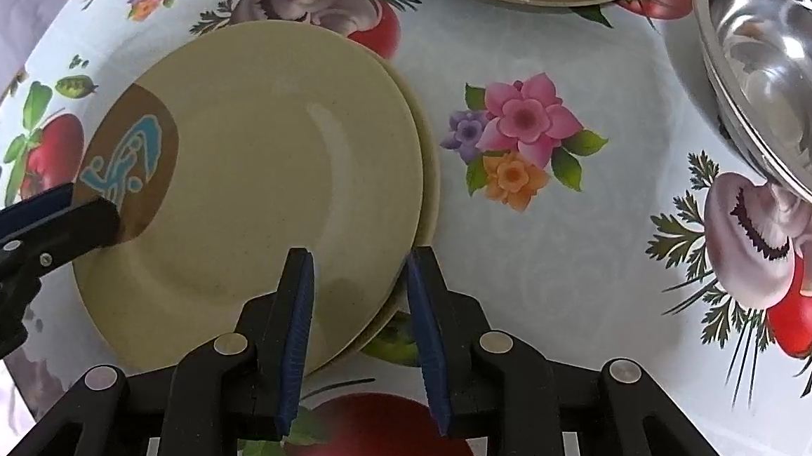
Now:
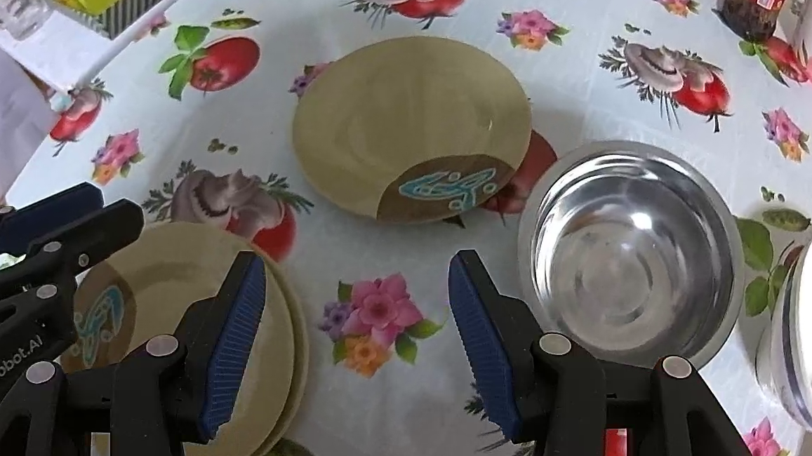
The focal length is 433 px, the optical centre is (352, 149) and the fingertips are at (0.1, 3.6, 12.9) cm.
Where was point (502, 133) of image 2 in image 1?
out of view
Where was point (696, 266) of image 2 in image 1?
out of view
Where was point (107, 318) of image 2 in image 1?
[137, 160]
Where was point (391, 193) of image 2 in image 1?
out of view
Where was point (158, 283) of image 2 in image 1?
[212, 110]
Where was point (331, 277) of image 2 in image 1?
[454, 80]
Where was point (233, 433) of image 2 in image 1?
[332, 311]
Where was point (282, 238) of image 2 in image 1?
[383, 39]
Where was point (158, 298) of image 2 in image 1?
[211, 127]
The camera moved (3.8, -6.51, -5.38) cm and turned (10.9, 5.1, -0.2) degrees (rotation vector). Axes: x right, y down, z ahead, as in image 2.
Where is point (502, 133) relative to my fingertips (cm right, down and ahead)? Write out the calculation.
Match in image 1: out of view, so can't triangulate
Depth by eye ≈ 24.8 cm
Right of the camera ≈ 8.9 cm
Down from the camera ≈ -0.9 cm
From the fingertips = (right, down, depth) - fingertips = (8.9, -0.9, 24.8) - (0.1, 3.6, 12.9) = (8.8, -4.5, 11.9) cm
Would closing now pinch that exact spot? no
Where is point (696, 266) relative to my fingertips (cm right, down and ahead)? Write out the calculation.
Match in image 1: out of view, so can't triangulate
Depth by eye ≈ 16.9 cm
Right of the camera ≈ 18.2 cm
Down from the camera ≈ 6.2 cm
From the fingertips = (right, down, depth) - fingertips = (18.2, 6.2, 16.9) - (0.1, 3.6, 12.9) = (18.1, 2.6, 4.0) cm
Would closing now pinch that exact spot? no
